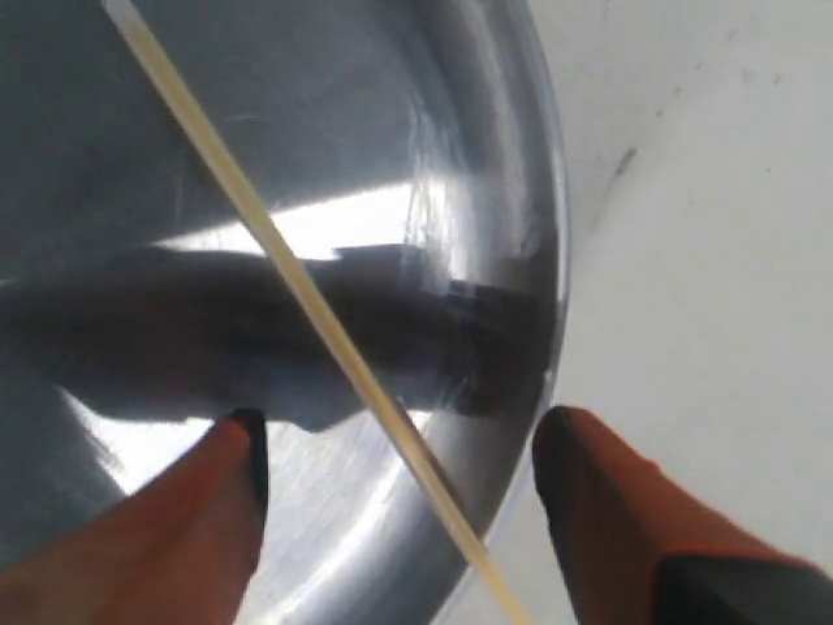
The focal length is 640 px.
Compute the left/right, up/down and forward/back components of the move to the stick at (280, 255), in the hand frame. Reply in plain English.
=> Your fingertips get to the stick at (280, 255) if you move the hand 28 mm to the left, 30 mm up and 30 mm forward.
